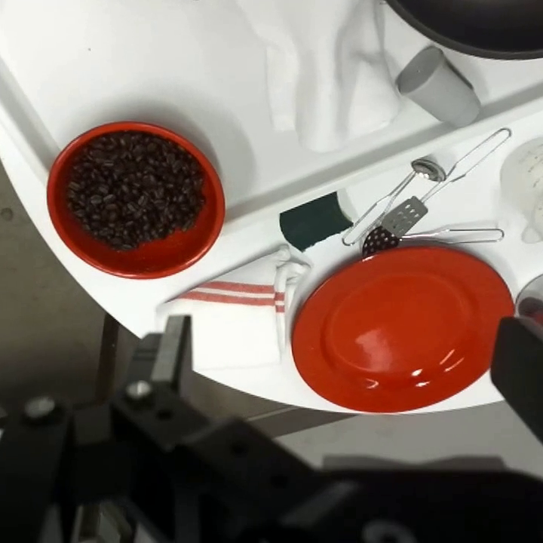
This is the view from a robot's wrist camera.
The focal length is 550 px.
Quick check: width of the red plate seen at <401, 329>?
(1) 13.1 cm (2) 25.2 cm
2
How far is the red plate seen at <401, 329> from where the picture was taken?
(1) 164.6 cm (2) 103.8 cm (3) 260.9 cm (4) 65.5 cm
4
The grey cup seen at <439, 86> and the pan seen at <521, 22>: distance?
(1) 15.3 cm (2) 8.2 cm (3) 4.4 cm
2
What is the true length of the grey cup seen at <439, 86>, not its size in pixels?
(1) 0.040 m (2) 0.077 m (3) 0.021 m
2
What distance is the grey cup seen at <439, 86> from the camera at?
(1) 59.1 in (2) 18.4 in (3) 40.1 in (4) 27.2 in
2
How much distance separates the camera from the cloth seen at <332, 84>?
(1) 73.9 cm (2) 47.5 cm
2
